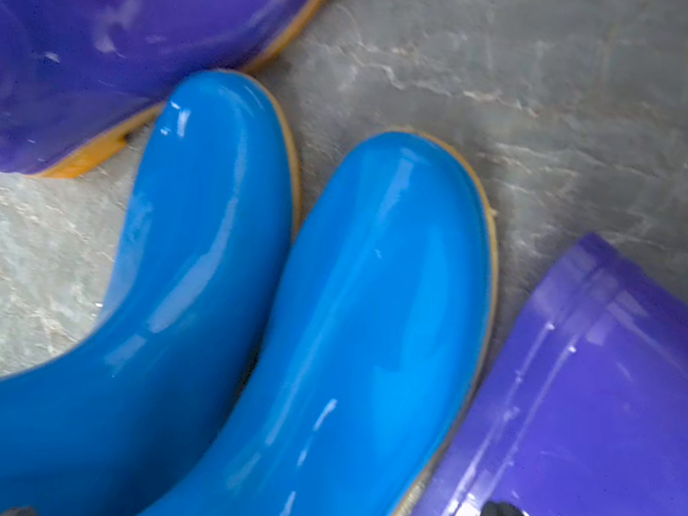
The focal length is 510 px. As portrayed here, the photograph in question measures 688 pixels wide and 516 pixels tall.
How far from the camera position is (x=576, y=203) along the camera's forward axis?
0.21m

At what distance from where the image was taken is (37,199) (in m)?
0.30

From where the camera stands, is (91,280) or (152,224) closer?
(152,224)

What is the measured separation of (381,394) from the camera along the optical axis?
0.595 ft

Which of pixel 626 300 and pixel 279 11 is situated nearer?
pixel 626 300

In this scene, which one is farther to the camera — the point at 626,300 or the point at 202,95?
the point at 202,95

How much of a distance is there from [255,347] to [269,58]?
12.8 cm

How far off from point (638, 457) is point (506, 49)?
5.51 inches

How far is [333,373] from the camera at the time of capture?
18.4 cm

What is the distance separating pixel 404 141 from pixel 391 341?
67 millimetres

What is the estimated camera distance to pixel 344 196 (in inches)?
7.66

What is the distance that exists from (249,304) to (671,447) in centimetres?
14.2

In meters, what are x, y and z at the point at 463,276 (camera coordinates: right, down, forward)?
(0.038, 0.005, 0.178)

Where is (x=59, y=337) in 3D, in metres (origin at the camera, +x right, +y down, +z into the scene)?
(-0.181, 0.047, 0.296)

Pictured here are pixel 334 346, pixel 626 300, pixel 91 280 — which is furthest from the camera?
pixel 91 280

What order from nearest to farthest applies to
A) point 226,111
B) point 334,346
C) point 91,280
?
1. point 334,346
2. point 226,111
3. point 91,280

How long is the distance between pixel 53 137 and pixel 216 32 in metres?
0.10

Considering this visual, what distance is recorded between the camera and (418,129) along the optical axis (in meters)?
0.22

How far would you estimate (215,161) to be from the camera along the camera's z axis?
20.7cm

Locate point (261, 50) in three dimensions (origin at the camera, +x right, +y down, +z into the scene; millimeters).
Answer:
(-40, -90, 229)

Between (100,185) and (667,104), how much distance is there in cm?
27.0

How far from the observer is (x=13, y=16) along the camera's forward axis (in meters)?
0.17

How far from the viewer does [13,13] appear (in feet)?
0.56
